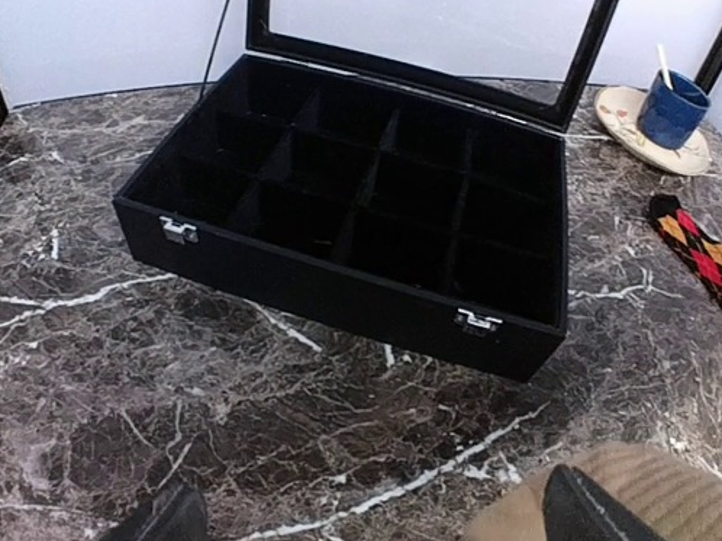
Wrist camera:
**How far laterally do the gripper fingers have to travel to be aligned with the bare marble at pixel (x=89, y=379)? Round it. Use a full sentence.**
Laterally, the bare marble at pixel (x=89, y=379) lies away from the gripper tips by 21 centimeters left.

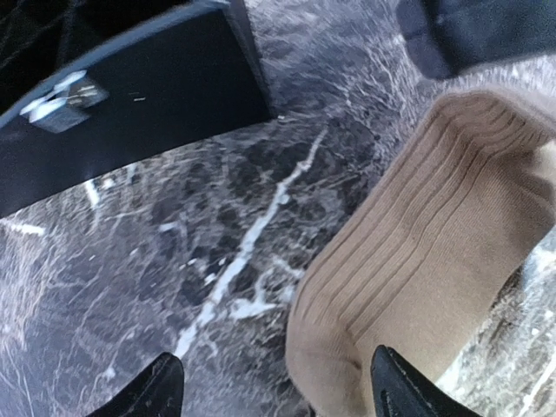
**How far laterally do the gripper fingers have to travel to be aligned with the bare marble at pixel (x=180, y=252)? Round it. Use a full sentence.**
Laterally, the bare marble at pixel (x=180, y=252) lies away from the gripper tips by 5 centimeters left.

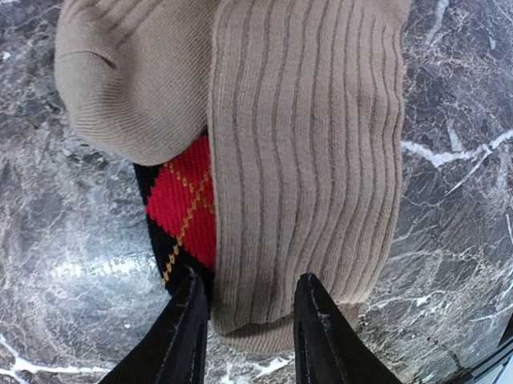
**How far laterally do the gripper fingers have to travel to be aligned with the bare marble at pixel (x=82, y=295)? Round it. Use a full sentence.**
Laterally, the bare marble at pixel (x=82, y=295) lies away from the gripper tips by 8 centimeters left.

